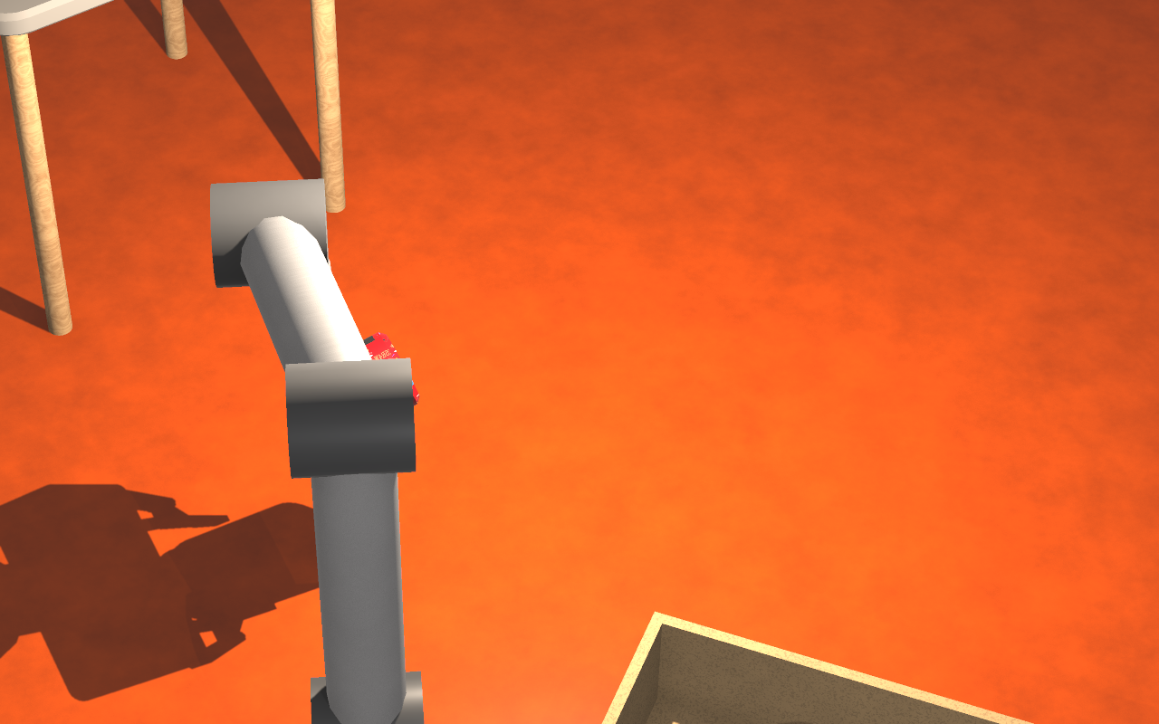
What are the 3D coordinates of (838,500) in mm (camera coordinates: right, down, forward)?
(286, 153, 2925)

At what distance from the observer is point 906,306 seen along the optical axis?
3158mm

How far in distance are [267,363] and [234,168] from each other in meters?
0.358

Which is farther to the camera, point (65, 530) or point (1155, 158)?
point (1155, 158)

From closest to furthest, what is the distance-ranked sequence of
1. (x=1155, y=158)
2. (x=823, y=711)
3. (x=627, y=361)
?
1. (x=823, y=711)
2. (x=627, y=361)
3. (x=1155, y=158)

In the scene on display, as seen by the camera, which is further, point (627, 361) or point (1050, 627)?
point (627, 361)

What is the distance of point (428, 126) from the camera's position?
3.387m

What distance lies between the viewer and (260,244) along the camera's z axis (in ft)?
7.827

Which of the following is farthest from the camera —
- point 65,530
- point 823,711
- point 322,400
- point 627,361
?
point 627,361

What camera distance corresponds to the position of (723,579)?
2.838m

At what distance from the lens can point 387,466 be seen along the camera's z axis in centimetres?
219.9

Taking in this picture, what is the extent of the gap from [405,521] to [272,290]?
611 mm

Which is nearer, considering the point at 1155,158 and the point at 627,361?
the point at 627,361

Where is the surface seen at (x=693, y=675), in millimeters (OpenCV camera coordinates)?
(114, 316, 2671)

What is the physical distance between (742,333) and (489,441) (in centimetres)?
34.5

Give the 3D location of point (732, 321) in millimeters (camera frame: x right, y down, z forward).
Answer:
(180, -48, 3132)

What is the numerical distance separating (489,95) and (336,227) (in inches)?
12.64

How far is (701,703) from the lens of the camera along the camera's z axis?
269.6cm

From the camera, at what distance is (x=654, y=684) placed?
2.679m

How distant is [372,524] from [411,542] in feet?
1.991

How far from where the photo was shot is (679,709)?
8.877 feet

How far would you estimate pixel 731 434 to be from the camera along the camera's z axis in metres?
2.996

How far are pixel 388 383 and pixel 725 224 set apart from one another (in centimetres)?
114.2
